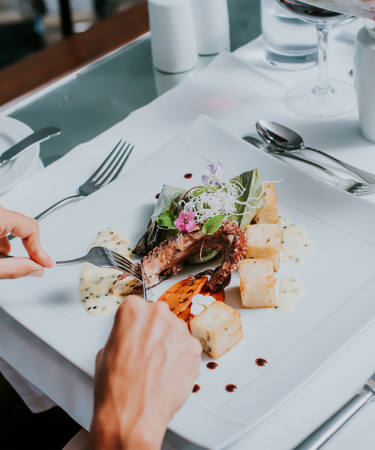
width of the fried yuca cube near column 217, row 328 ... 39 millimetres
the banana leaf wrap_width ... 67 millimetres
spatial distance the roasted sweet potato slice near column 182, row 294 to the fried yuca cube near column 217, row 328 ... 62 millimetres
